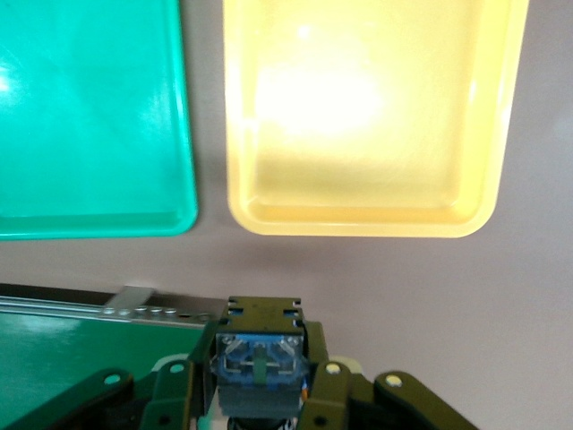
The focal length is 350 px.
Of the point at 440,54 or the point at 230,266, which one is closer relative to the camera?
the point at 440,54

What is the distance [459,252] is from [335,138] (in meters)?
0.19

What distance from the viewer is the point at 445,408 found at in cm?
9.7

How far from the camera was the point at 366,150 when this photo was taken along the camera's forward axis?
1.174 ft

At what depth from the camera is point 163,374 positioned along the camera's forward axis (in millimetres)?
114

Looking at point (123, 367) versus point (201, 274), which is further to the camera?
point (201, 274)

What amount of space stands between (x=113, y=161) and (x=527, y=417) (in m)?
0.58

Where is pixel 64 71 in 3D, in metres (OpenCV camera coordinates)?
(-0.222, -0.144, 0.341)

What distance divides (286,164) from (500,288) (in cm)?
28.6

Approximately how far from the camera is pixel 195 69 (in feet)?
1.12

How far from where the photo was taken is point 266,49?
13.14 inches

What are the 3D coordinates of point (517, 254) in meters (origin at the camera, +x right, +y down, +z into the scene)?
(0.258, 0.043, 0.387)

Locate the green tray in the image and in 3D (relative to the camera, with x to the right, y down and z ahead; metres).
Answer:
[90,116], at (-0.202, -0.103, 0.351)

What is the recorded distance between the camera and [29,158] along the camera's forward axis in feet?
1.19

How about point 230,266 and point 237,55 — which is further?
point 230,266

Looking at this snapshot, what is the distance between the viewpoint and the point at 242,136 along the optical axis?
0.34 meters

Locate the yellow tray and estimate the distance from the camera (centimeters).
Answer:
(357, 134), 35.4 centimeters

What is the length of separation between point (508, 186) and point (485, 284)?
11.4 centimetres

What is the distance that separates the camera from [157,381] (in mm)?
111
